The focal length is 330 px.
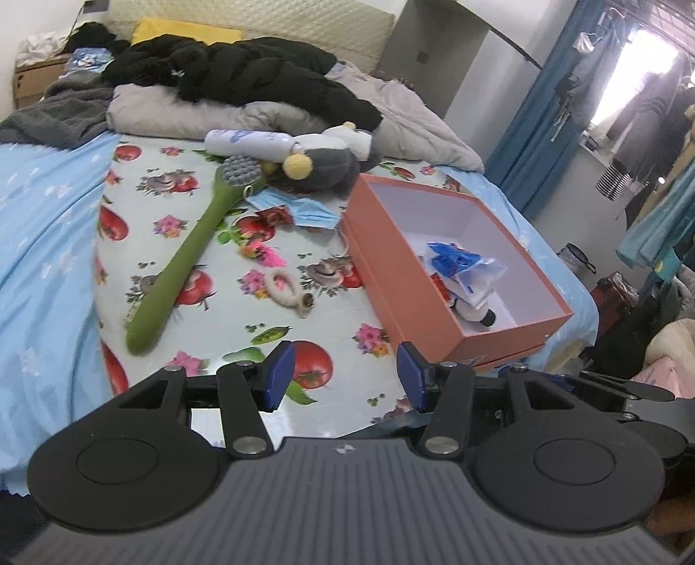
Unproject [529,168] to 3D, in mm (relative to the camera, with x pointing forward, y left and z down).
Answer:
(2210, -1459, -833)

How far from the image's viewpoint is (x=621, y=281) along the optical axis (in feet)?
4.719

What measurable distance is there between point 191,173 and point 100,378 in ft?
1.459

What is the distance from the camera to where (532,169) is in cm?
220.0

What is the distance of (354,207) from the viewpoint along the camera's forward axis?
560 mm

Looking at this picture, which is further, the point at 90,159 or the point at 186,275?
the point at 90,159

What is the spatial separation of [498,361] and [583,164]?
240.1 centimetres

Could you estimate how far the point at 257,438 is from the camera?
2.45 inches

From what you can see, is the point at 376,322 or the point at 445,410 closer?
the point at 445,410

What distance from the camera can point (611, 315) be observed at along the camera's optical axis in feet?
4.658

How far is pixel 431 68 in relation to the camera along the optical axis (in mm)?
2047

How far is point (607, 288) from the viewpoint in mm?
1439

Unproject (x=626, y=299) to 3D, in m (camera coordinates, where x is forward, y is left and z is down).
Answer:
(1.351, -1.607, 0.152)

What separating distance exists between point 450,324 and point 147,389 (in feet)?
1.070

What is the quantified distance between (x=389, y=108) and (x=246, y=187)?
2.742 feet

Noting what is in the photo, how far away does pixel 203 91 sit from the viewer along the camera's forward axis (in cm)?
68.4

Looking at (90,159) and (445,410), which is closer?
(445,410)
